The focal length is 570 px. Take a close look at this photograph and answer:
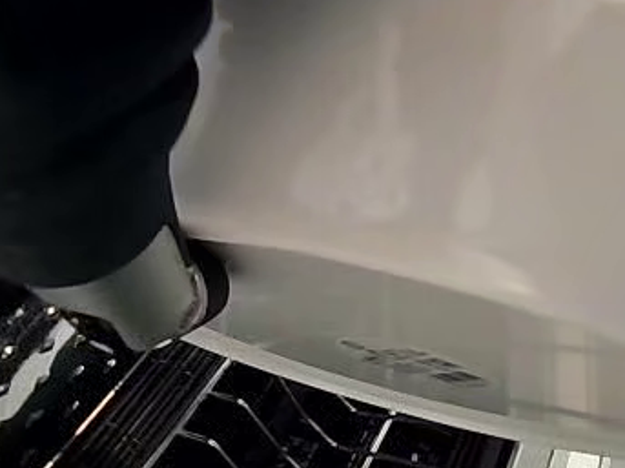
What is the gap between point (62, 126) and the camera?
0.192 feet

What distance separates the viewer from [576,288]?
0.251 feet

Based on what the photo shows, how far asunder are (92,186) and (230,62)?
0.02 meters

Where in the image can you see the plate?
[522,177]

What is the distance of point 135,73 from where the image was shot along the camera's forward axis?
0.06 m

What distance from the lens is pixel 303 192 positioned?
0.08 m

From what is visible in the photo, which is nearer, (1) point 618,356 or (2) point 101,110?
(2) point 101,110

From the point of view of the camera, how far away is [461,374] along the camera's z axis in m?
0.19

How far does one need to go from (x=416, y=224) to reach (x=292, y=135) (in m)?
0.02

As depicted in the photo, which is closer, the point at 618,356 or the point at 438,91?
the point at 438,91

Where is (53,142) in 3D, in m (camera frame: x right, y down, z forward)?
(-0.028, -0.010, 0.060)

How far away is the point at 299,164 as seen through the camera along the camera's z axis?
0.08m

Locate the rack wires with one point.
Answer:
(285, 461)

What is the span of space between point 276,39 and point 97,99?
0.083 feet

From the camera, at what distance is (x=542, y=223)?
0.239 ft

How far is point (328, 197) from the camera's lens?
7.7cm

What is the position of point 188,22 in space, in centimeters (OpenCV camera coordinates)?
(-1.4, -2.4, 6.2)
